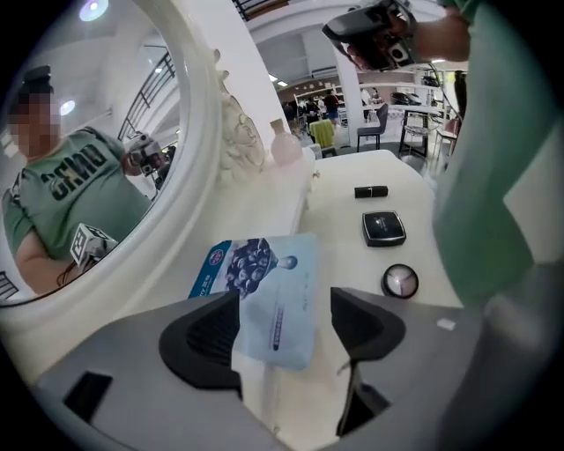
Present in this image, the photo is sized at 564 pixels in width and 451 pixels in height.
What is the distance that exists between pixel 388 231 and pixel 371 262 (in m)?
0.058

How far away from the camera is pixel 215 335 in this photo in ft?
0.171

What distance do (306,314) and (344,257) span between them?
0.142 meters

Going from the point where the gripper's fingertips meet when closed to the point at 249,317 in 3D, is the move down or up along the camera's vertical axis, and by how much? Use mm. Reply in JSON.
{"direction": "down", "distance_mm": 25}

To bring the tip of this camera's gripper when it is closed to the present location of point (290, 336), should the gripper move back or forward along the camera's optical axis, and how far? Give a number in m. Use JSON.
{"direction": "back", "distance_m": 0.031}

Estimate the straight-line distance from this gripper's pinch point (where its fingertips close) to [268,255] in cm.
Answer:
4.0

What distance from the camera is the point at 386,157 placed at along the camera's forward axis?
14.08 inches

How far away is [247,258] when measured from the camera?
142mm

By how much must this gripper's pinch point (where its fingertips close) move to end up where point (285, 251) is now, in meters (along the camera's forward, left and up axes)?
(0.022, 0.007, 0.026)

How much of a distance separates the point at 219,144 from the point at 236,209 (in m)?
0.113

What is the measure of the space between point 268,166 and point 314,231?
0.210m

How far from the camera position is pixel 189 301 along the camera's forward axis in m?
0.057

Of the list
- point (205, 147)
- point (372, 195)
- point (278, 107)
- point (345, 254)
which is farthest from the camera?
point (278, 107)

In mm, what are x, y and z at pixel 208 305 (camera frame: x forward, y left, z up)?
(57, 39, -42)

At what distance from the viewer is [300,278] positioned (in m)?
0.107

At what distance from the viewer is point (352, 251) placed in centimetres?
20.2

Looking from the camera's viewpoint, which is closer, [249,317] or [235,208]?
[249,317]

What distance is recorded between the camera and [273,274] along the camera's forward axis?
11.8 cm

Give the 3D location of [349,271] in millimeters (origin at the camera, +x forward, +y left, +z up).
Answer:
(183, -99, -71)

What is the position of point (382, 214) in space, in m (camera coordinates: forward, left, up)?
(0.207, -0.176, 0.018)

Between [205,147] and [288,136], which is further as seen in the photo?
[288,136]

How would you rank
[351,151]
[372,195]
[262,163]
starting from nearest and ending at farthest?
[372,195]
[262,163]
[351,151]

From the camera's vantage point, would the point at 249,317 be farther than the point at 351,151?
No

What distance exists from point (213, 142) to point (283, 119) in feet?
2.817

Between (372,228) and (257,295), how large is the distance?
0.201 m

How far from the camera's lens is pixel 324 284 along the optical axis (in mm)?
185

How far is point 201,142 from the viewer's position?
0.150 m
